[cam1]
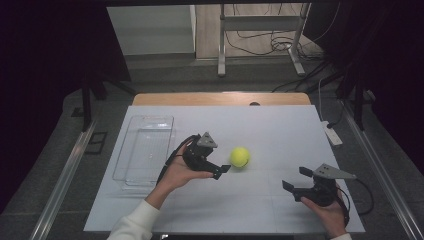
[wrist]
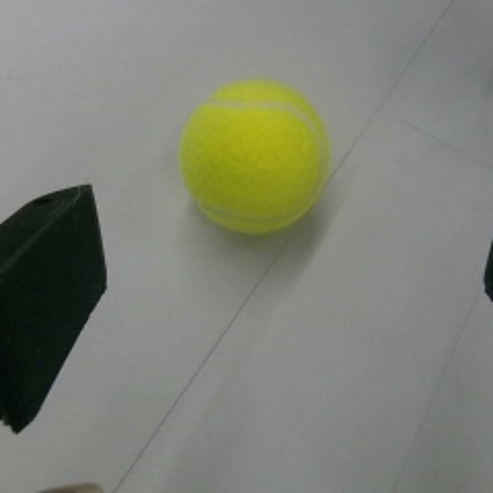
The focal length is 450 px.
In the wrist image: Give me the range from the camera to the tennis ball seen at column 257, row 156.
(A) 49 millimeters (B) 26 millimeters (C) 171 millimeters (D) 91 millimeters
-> C
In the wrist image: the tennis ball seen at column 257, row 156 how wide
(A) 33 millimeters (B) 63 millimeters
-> B
